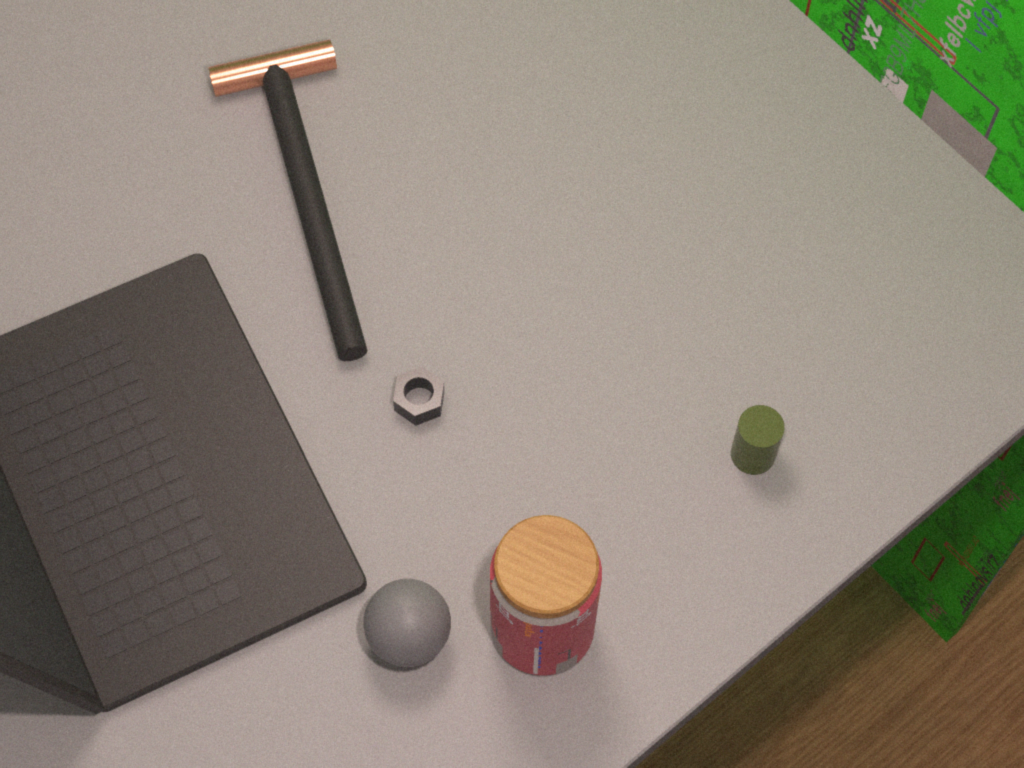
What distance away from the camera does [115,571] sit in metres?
1.518

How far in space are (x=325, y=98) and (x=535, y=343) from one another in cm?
30.4

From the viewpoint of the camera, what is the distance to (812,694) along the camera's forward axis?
2.356m

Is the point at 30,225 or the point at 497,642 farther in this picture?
the point at 30,225

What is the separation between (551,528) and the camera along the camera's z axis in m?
1.395

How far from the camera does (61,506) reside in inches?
60.70

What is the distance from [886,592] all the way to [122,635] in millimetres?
1194

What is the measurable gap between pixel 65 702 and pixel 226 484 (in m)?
0.209

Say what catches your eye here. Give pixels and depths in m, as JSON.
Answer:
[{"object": "jar", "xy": [544, 594], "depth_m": 1.373}, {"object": "hammer", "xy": [302, 173], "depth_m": 1.660}]

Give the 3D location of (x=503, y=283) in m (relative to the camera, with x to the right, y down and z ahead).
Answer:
(-0.007, -0.085, 1.645)

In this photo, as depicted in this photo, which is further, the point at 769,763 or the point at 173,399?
the point at 769,763

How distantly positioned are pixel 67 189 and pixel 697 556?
627mm

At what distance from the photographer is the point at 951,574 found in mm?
2252

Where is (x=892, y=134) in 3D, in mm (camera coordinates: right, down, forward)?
(334, -219, 1711)

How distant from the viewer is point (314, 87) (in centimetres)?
172.8

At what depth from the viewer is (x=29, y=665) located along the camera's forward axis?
1.357 metres

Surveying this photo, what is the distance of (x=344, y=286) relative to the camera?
1.616m

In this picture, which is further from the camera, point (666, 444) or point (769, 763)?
point (769, 763)
